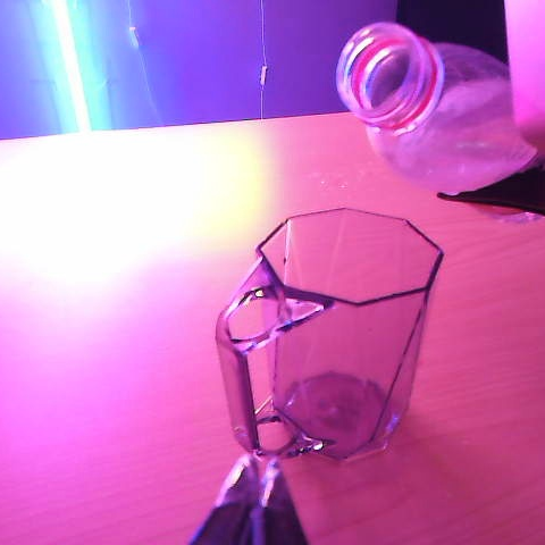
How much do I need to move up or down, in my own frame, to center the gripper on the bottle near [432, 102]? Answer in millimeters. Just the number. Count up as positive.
42

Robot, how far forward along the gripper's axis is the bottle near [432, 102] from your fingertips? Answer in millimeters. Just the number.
132

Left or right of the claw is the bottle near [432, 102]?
right

